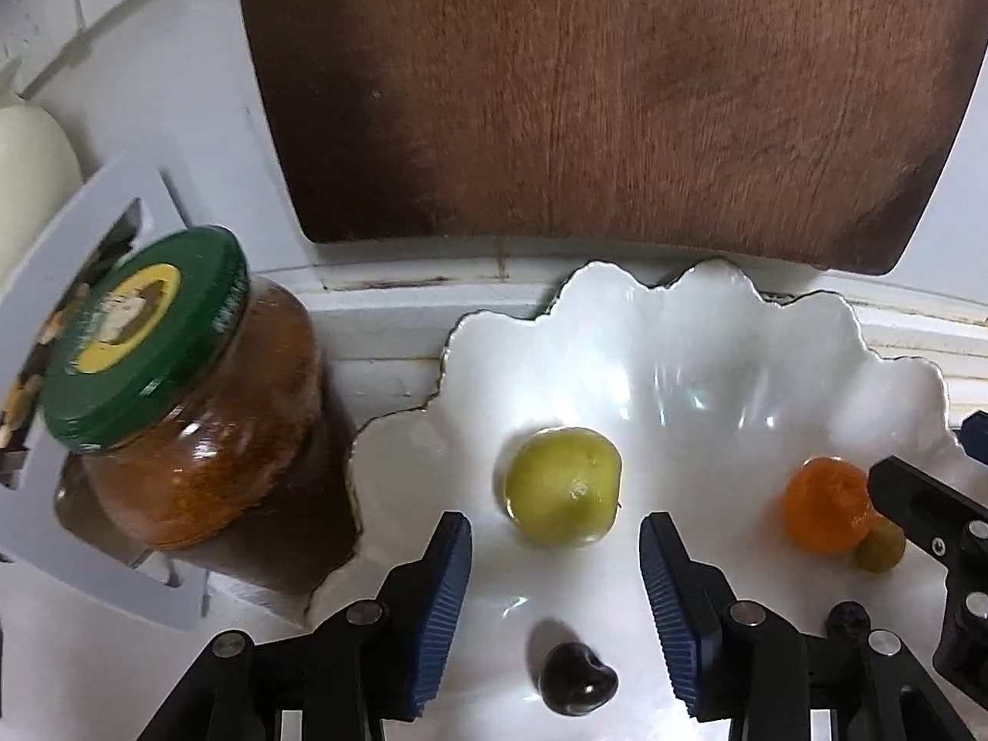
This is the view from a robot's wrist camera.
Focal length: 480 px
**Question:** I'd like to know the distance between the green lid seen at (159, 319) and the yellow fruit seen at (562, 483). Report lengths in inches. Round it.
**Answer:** Close to 6 inches.

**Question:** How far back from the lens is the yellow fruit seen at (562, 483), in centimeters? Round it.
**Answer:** That's 17 centimeters.

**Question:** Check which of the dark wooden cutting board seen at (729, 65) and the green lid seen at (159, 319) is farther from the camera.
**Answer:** The dark wooden cutting board, it's more distant.

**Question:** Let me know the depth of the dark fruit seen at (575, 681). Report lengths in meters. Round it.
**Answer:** About 0.15 meters.

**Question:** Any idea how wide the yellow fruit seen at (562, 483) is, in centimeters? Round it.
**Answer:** 4 centimeters wide.

